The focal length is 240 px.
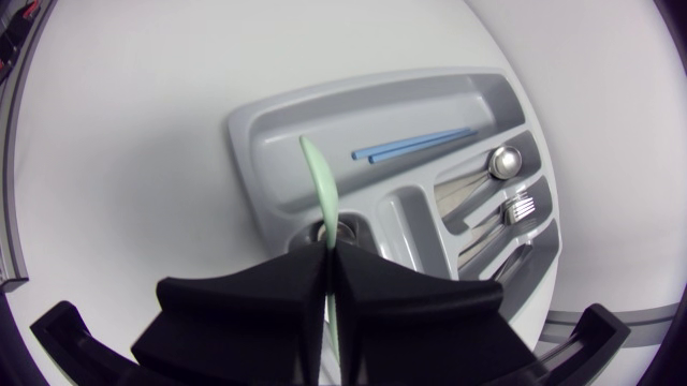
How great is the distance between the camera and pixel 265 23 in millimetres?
216

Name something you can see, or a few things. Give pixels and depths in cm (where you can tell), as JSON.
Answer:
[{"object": "organizer", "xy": [248, 161], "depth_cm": 15.6}, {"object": "pale green utensil", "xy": [320, 187]}]

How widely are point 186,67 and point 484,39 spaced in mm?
541

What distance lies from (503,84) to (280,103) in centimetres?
30.5

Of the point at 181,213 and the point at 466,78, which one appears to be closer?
the point at 181,213

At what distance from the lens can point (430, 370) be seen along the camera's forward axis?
2.8cm

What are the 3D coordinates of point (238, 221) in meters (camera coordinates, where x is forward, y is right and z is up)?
(0.172, -0.071, -0.031)

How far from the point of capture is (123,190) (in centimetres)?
14.4

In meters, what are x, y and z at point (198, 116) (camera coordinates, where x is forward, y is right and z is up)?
(0.177, -0.113, 0.054)

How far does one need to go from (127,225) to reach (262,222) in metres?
0.119

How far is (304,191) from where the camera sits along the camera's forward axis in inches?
7.61

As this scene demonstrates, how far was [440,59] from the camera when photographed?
29.6cm

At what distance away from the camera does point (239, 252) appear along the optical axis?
16.8 cm

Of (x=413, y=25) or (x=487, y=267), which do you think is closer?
(x=487, y=267)

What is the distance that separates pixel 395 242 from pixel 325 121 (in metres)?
0.120

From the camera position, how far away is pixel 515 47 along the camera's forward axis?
1.252 feet

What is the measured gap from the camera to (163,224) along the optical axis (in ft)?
0.498

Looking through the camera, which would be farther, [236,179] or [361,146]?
[361,146]
